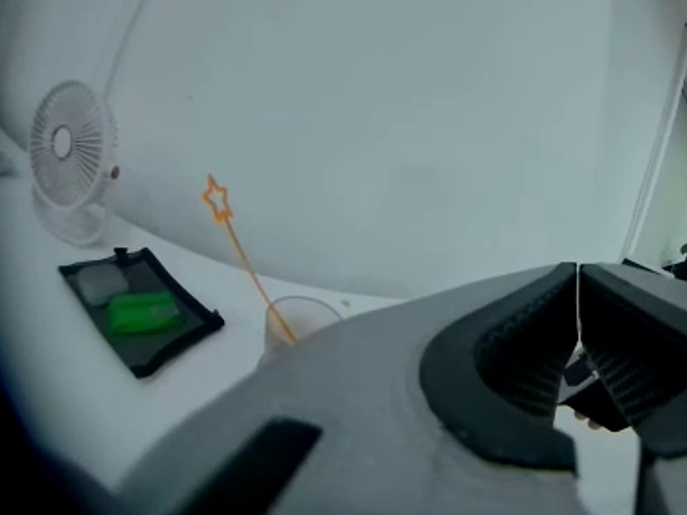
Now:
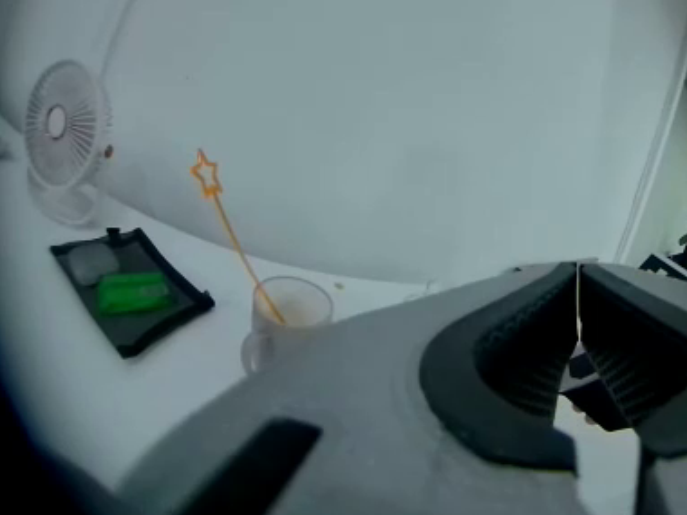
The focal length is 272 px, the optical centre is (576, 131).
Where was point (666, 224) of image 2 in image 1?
[667, 233]
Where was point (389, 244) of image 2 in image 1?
[392, 260]
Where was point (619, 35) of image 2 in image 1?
[615, 48]
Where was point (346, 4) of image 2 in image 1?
[347, 25]
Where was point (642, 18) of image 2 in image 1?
[638, 31]
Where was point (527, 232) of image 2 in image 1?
[527, 245]
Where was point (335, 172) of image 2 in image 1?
[338, 190]
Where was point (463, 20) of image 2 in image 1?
[463, 39]
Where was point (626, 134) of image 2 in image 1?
[624, 145]
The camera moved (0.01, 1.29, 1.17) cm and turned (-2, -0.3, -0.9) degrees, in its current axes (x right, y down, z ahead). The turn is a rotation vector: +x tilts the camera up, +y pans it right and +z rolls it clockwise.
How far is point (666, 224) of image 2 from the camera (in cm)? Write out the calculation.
Same point in image 1: (667, 233)
Lens distortion: too large to triangulate
Estimated depth: about 283.3 cm
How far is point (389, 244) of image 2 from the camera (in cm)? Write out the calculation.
Same point in image 1: (392, 260)
Lens distortion: too large to triangulate
Estimated depth: about 51.4 cm
